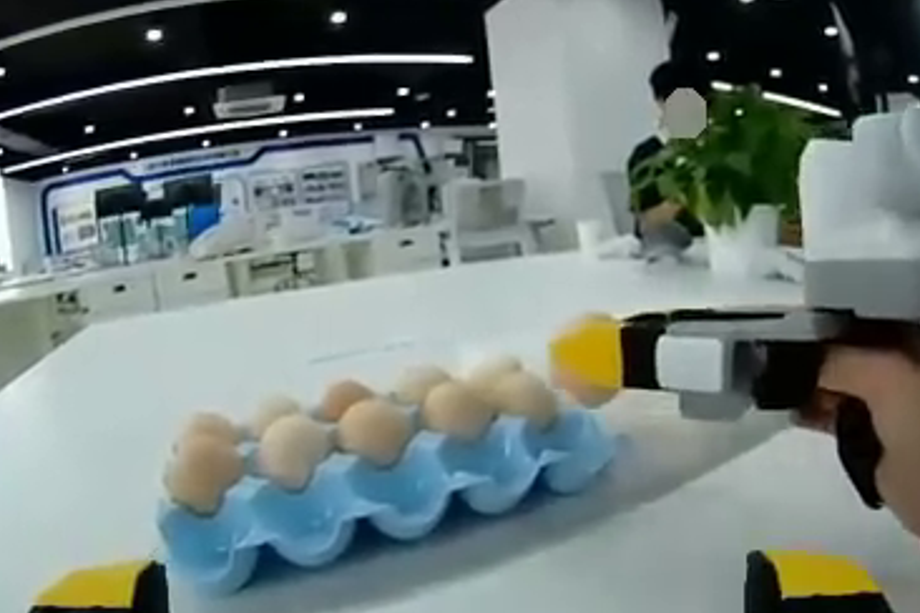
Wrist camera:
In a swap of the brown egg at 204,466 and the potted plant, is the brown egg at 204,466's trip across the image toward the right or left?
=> Right.
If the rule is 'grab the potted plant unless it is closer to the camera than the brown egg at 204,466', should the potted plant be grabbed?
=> Yes.
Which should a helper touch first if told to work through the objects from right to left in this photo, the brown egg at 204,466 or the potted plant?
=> The potted plant.
